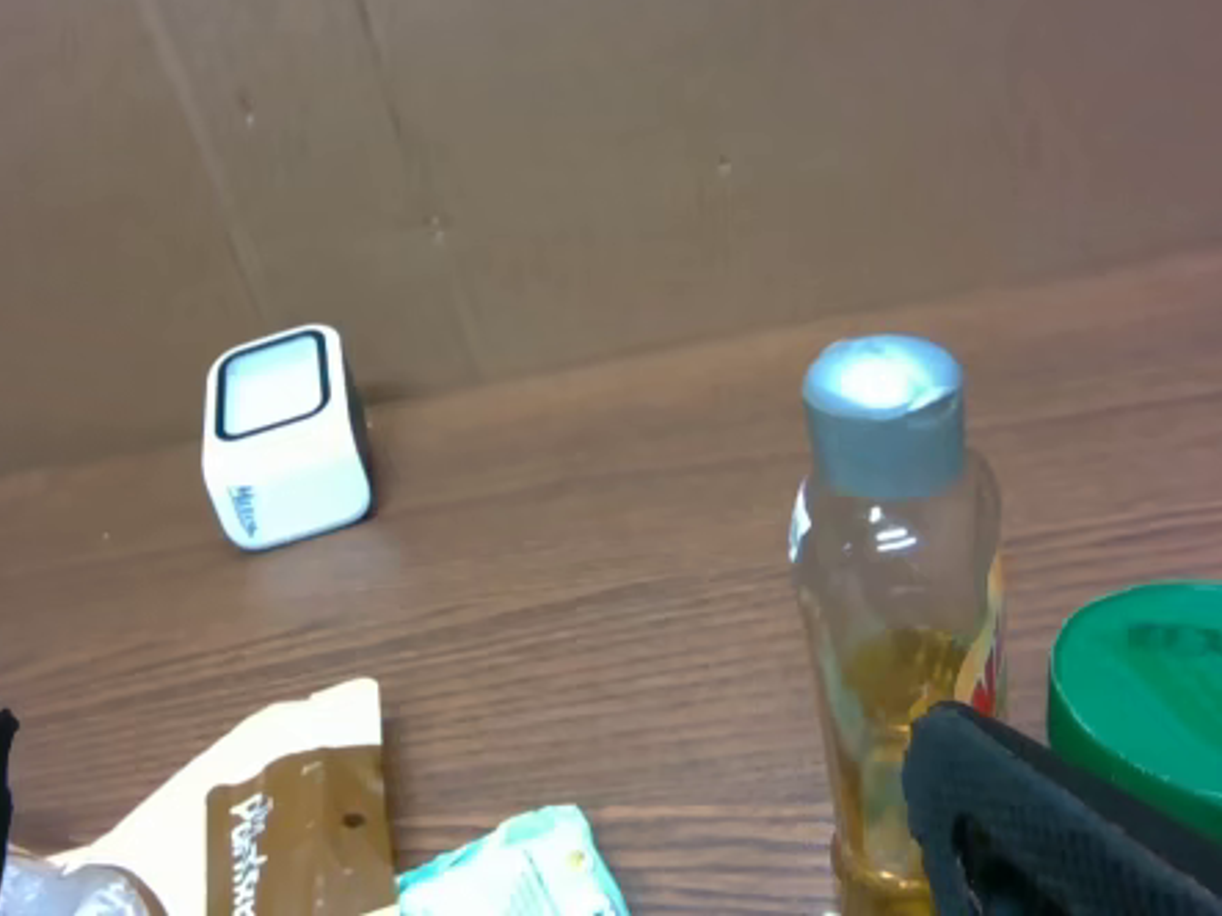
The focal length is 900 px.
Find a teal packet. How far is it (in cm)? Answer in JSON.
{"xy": [528, 873], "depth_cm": 26.0}
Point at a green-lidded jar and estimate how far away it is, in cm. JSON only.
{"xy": [1209, 704], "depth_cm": 18.6}
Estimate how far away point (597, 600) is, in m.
0.399
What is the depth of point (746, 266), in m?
0.581
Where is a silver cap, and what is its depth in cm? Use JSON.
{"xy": [884, 395], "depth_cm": 17.8}
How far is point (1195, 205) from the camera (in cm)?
51.5
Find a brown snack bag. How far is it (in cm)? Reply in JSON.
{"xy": [257, 834], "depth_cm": 28.8}
